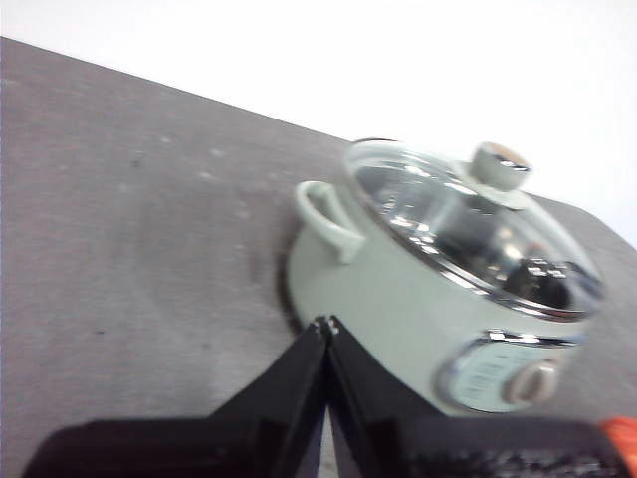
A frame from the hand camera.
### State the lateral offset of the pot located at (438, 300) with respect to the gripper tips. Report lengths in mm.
72 millimetres to the right

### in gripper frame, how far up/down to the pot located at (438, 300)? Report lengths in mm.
65 millimetres down

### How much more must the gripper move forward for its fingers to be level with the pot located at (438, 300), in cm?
14.2 centimetres

